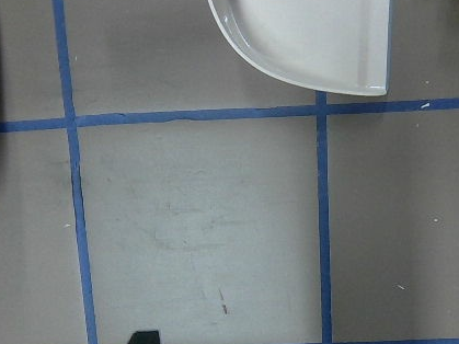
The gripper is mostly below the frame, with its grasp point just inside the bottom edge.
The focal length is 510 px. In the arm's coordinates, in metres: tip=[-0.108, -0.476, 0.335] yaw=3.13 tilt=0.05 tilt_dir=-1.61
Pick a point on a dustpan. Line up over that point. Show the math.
Dustpan: at (313, 14)
Spot straight below the gripper: (298, 194)
Offset right in the picture ≈ 0.016 m
Offset up in the picture ≈ 0.166 m
Picture right, in the arm's axes = (cos(yaw), sin(yaw)) = (cos(3.13), sin(3.13)) = (-1.000, 0.012)
Picture up, in the arm's axes = (-sin(yaw), cos(yaw)) = (-0.012, -1.000)
Move = offset right × picture right + offset up × picture up = 0.016 × (-1.000, 0.012) + 0.166 × (-0.012, -1.000) = (-0.018, -0.166) m
Target = tip + move = (-0.108, -0.476) + (-0.018, -0.166) = (-0.126, -0.642) m
Length of the move = √((-0.018)² + (-0.166)²) = 0.167 m
Lined up before the move (within 0.02 m)? 0.167 ≥ 0.02, so no
